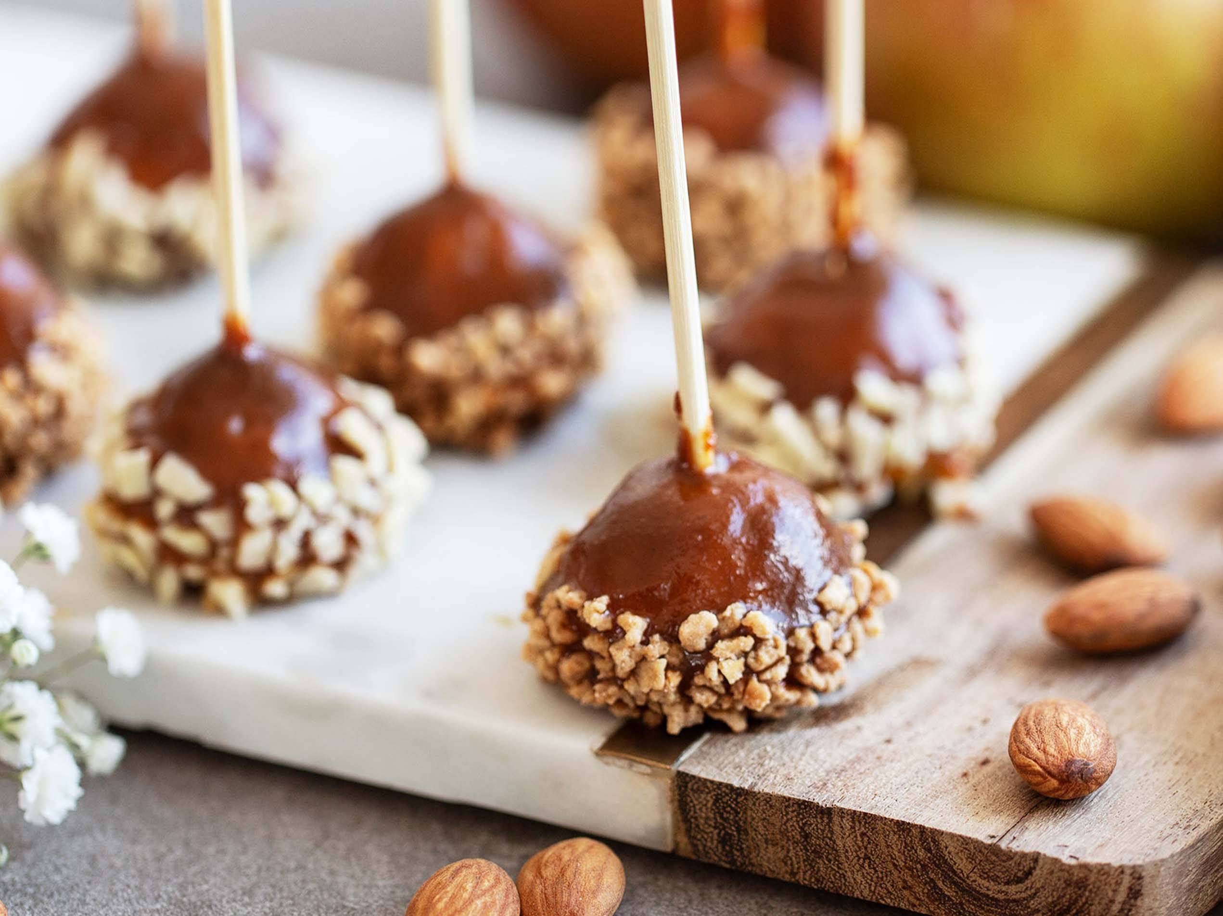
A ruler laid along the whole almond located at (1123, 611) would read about 2.1 cm.
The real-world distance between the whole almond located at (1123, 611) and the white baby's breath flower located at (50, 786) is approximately 14.4 cm.
